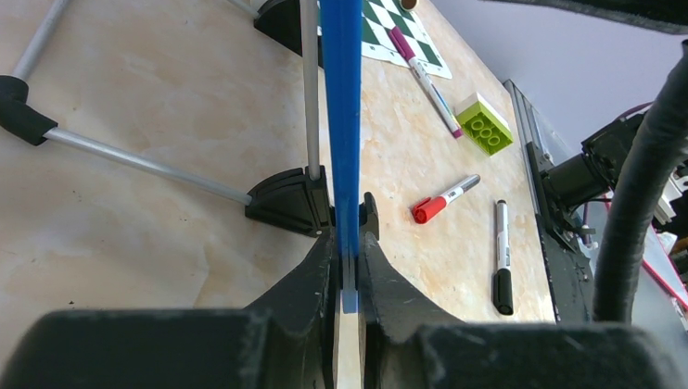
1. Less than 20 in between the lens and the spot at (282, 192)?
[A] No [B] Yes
[B] Yes
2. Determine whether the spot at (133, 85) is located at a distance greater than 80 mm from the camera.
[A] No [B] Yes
[B] Yes
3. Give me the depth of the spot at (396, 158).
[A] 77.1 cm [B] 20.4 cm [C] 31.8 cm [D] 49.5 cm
[C] 31.8 cm
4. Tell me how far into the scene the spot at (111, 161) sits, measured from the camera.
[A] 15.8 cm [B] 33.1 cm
[A] 15.8 cm
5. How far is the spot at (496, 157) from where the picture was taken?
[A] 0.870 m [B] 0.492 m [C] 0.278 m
[B] 0.492 m
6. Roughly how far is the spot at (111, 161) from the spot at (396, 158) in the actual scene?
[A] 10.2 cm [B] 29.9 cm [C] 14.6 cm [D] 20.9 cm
[D] 20.9 cm
